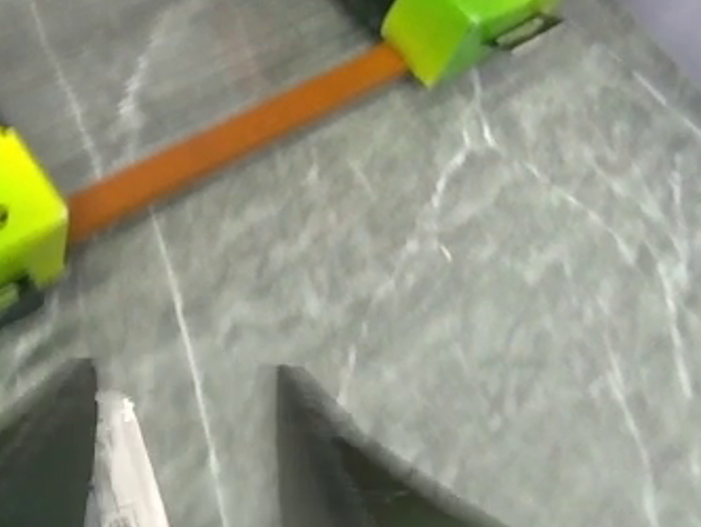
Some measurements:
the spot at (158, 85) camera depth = 44.3 centimetres
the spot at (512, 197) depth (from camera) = 50.3 centimetres
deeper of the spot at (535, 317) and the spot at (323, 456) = the spot at (535, 317)
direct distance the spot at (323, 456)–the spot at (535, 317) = 38.6 centimetres
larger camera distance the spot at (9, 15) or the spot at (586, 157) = the spot at (586, 157)
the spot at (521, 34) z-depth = 47.4 centimetres
